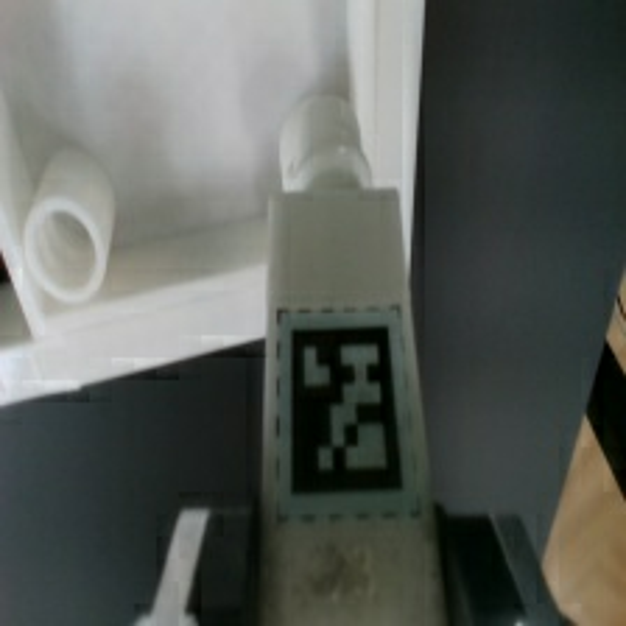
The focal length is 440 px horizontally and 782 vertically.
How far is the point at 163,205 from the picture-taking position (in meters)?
0.22

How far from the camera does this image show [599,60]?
234 millimetres

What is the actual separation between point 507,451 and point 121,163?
296 millimetres

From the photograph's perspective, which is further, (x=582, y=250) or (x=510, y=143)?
(x=582, y=250)

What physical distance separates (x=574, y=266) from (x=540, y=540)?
0.606 feet

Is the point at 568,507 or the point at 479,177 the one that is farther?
the point at 568,507

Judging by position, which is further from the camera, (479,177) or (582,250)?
(582,250)

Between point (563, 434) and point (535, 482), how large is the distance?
0.112ft

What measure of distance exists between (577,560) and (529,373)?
148.0 centimetres

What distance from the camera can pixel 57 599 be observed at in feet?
1.08

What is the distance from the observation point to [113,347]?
21.5 cm

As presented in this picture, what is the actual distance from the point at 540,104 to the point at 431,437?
0.15 metres

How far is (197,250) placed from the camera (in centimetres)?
22.3

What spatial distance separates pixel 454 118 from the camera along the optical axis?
0.23 metres

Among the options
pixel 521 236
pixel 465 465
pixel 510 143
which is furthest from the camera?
pixel 465 465

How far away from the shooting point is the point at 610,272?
29.3 cm

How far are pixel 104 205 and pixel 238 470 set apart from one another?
0.14 m

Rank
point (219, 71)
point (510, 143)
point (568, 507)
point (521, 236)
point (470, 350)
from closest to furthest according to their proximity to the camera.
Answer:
point (219, 71), point (510, 143), point (521, 236), point (470, 350), point (568, 507)

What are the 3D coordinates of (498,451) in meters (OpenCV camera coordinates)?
(0.142, 0.063, 0.346)

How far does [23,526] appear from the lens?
0.29 m

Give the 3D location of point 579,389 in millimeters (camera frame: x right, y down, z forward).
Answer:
(197, 35, 333)

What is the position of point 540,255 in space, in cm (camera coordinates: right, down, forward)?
(14.0, -1.8, 27.7)

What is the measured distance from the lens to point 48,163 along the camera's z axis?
0.667 ft
